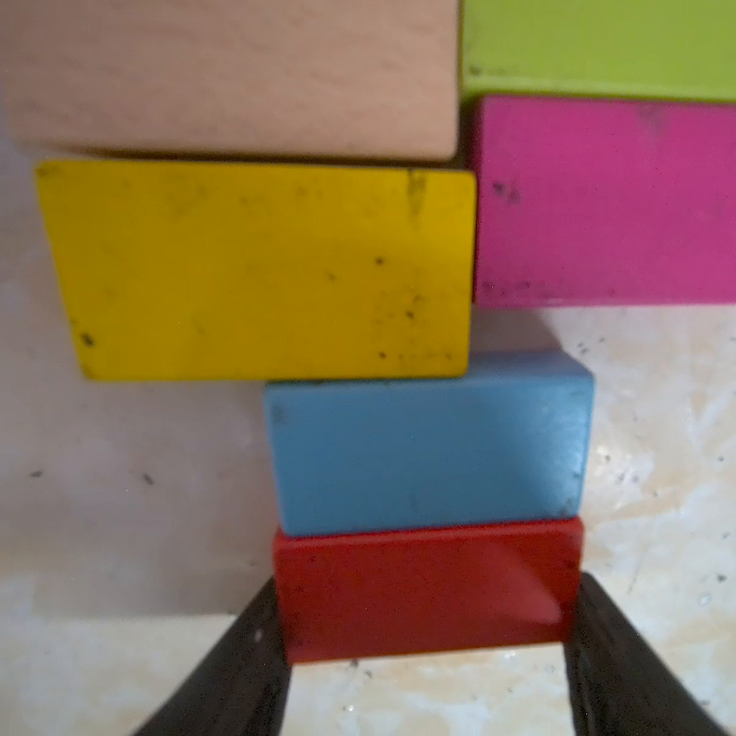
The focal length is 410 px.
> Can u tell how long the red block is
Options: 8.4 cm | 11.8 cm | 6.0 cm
6.0 cm
